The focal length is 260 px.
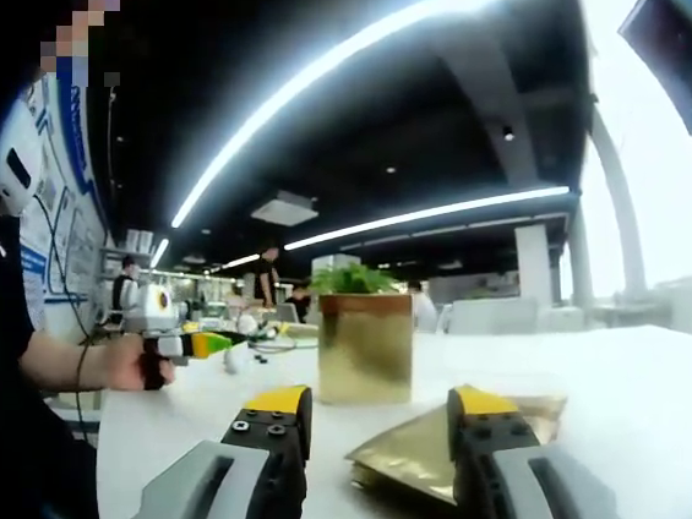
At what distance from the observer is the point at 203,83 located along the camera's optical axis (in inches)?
74.83

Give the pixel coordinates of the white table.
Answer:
(649, 383)

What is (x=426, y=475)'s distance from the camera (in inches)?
4.05

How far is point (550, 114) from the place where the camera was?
1979 millimetres

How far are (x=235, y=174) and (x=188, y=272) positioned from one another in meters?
3.102

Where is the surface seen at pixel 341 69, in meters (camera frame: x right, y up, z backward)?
(-0.102, 1.749, -1.926)

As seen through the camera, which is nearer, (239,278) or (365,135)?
(365,135)

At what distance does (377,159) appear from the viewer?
3257 millimetres

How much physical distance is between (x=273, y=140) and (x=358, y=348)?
314.7cm

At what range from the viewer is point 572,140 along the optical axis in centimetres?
221.8

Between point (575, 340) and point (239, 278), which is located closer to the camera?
point (575, 340)

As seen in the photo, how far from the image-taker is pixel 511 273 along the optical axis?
4581 mm

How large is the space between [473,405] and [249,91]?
9.477 ft

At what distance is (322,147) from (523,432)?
335.8cm

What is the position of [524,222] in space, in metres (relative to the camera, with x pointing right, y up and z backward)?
(3.570, 0.811, -4.330)

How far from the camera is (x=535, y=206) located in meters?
3.874

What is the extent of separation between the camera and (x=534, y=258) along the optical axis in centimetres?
418.5

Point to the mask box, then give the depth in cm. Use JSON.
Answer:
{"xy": [364, 349], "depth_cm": 32.5}

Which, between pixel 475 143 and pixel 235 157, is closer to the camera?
pixel 475 143
